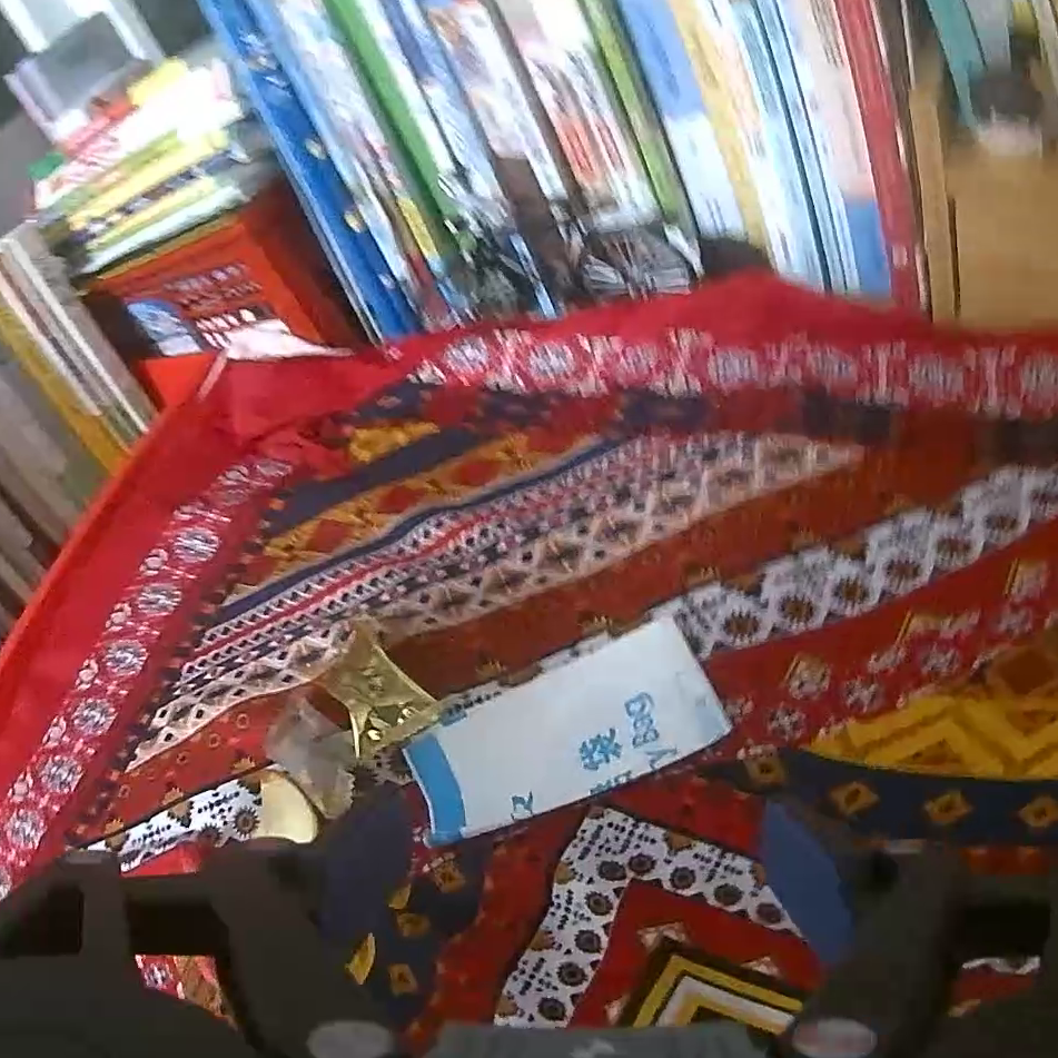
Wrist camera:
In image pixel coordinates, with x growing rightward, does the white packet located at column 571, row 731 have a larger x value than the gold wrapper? Yes
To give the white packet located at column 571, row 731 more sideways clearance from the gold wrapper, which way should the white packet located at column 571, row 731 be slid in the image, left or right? Right
